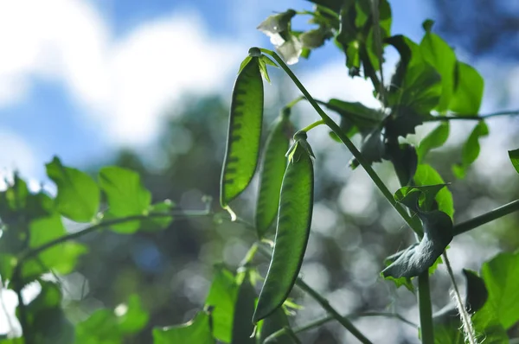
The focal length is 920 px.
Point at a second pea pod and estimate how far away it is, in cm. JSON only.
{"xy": [289, 229], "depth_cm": 32.4}
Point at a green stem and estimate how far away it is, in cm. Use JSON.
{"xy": [103, 226], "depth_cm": 48.3}
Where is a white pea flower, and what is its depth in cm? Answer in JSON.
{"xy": [282, 35], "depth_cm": 40.0}
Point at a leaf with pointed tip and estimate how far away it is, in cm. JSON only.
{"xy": [431, 232], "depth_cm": 31.9}
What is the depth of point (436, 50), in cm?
44.7
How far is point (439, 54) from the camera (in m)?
0.449
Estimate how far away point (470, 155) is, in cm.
45.2
